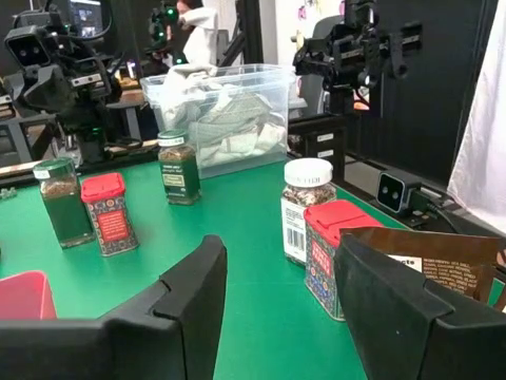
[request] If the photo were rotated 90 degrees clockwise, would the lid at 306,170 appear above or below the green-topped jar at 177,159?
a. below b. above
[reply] a. below
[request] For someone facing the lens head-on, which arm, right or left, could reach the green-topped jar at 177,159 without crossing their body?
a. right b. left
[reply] a. right
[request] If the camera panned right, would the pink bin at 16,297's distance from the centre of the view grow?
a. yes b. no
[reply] a. yes
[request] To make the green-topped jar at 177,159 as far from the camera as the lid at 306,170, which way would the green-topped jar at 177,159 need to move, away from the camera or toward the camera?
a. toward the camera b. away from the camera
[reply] a. toward the camera
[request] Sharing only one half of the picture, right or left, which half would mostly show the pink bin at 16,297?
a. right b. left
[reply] b. left
